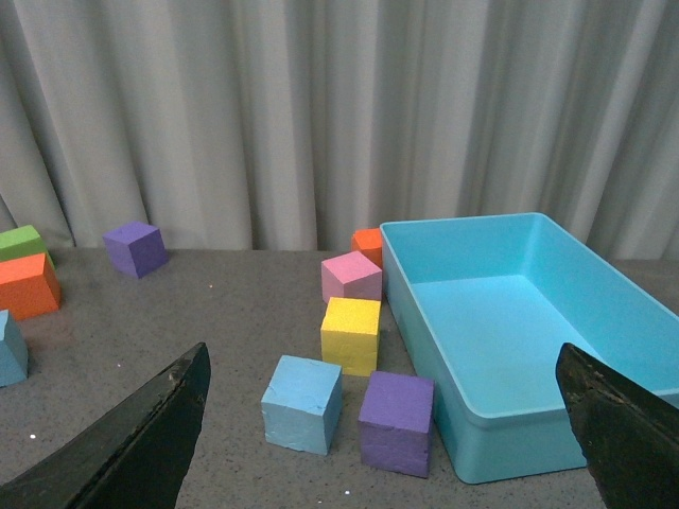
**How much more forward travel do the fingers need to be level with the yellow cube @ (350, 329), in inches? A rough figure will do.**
11

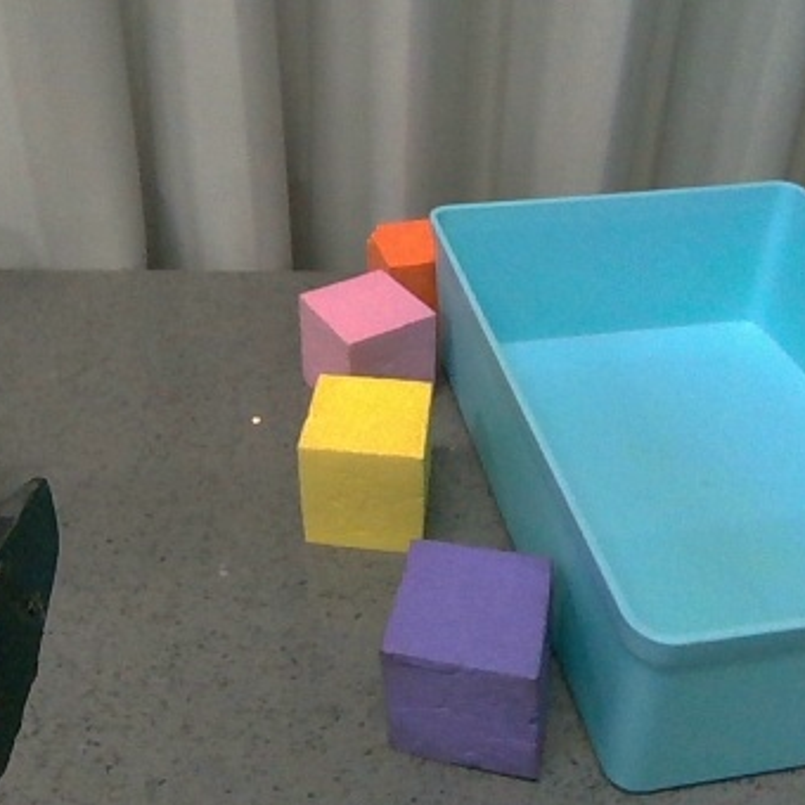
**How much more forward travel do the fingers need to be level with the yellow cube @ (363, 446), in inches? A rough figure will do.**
11

